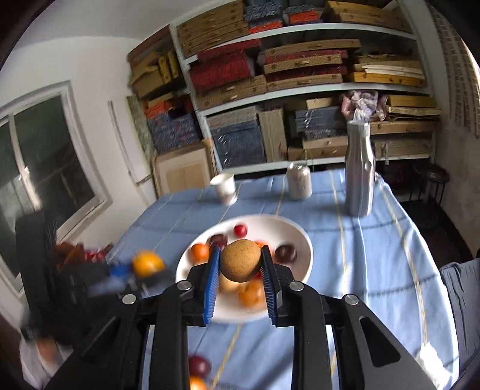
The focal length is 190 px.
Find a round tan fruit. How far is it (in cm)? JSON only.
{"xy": [240, 260], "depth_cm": 10.2}
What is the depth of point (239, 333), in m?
0.230
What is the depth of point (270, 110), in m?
1.208
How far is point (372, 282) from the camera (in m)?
0.227
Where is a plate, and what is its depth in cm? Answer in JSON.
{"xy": [303, 240], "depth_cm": 32.2}
